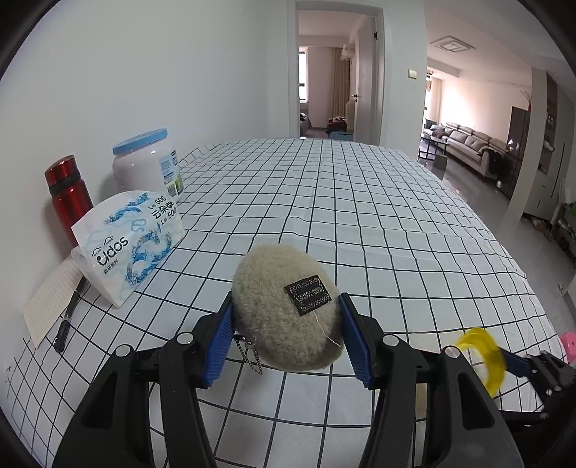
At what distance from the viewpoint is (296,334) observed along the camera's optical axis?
9.5 centimetres

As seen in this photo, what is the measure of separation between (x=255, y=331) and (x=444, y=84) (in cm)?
740.0

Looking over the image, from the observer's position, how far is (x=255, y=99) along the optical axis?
138.0 cm

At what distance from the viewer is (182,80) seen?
557 mm

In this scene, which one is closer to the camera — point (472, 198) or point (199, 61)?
point (199, 61)

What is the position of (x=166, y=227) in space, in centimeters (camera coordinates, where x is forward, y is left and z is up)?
(27.9, 17.2, 1.9)

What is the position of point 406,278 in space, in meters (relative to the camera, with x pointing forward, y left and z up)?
(0.253, -0.153, -0.048)

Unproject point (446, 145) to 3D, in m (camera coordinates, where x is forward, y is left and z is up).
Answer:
(3.895, -3.758, 2.258)

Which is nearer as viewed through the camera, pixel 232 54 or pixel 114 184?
pixel 114 184

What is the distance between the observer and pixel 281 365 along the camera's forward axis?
0.316ft

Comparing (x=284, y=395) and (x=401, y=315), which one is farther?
(x=401, y=315)

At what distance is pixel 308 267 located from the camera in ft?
0.388

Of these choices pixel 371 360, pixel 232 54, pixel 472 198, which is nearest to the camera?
pixel 371 360

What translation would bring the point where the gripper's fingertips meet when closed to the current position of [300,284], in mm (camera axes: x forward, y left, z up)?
(-22, -6, 13)

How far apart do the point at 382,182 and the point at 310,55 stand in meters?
5.799

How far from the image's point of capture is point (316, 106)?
16.201 ft

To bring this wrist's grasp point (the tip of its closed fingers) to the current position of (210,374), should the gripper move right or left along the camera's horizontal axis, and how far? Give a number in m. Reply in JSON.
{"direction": "left", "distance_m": 0.027}

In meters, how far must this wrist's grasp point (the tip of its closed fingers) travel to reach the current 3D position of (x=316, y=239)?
0.194

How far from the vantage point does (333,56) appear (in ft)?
13.038

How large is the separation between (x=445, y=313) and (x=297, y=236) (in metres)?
0.229

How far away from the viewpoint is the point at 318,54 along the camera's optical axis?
4047 mm

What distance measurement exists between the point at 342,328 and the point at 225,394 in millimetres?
128

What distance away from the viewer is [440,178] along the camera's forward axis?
9.016 feet

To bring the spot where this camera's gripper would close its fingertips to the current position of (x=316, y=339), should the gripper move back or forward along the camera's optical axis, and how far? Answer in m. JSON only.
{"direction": "back", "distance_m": 0.035}

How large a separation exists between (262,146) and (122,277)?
709 mm

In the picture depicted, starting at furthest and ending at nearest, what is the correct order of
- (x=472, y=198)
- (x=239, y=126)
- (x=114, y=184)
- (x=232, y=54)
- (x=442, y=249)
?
(x=472, y=198) → (x=239, y=126) → (x=232, y=54) → (x=114, y=184) → (x=442, y=249)

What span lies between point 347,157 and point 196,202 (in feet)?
1.628
